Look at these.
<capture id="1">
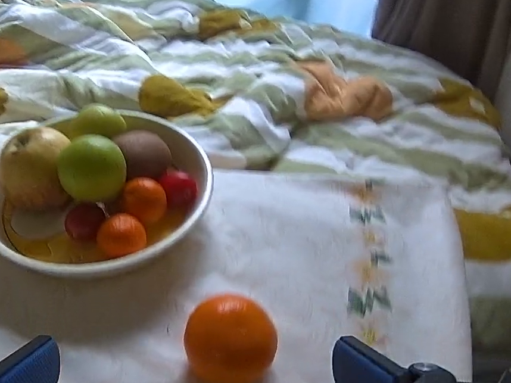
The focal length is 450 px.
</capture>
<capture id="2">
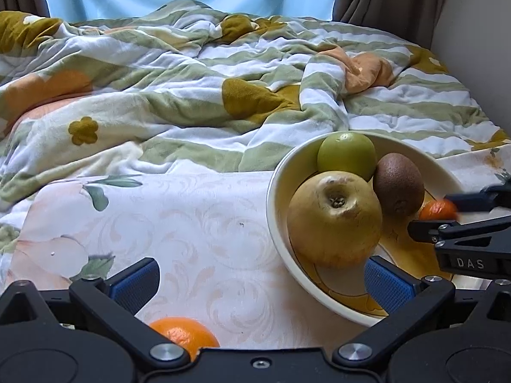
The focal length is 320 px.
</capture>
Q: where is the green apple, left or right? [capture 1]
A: left
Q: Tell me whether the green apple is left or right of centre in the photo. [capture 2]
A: right
